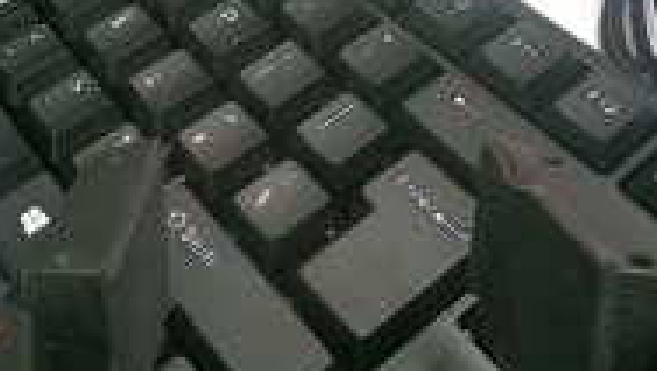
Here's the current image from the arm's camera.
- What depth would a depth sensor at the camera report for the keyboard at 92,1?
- 0.170 meters
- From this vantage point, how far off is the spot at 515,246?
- 0.090 meters
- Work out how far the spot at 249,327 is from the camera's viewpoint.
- 0.127 meters
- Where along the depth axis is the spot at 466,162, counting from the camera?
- 0.143 meters
